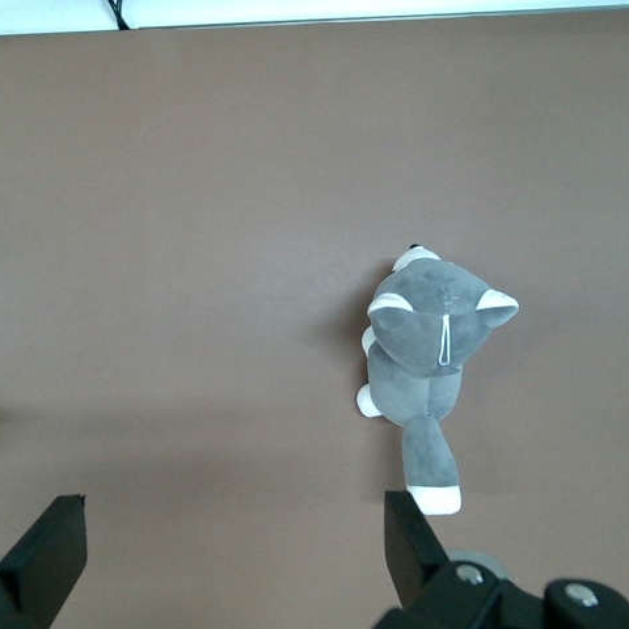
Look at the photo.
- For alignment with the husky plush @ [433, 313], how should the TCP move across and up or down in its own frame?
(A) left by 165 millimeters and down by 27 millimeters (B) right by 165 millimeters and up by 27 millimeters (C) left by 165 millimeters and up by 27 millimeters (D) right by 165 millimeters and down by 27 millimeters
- B
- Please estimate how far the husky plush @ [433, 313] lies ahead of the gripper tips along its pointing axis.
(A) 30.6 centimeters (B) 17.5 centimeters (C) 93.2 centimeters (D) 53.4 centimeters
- A
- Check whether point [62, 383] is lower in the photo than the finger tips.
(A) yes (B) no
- B
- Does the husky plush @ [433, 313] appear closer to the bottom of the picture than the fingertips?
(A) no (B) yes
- A
